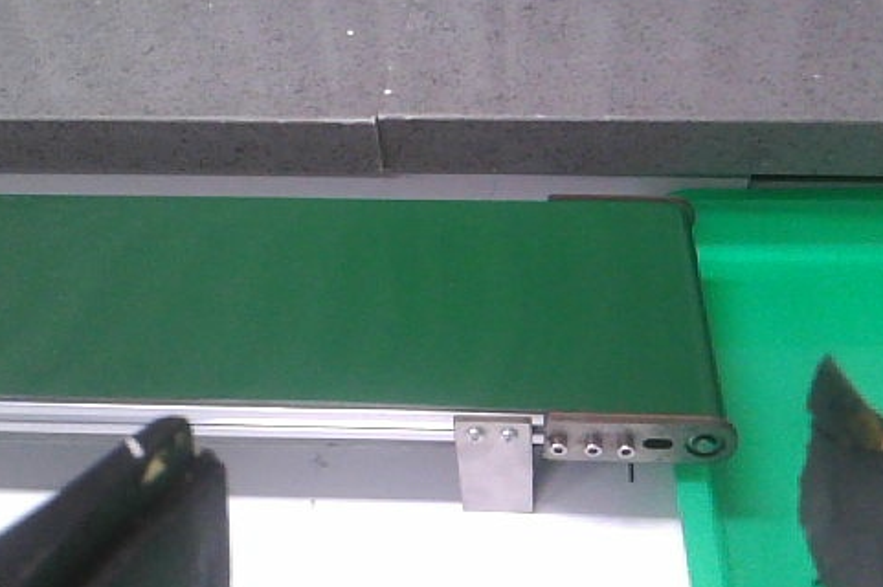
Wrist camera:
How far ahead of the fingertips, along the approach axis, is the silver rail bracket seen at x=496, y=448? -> Approx. 23.9 centimeters.
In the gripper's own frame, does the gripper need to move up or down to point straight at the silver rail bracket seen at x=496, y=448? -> Down.
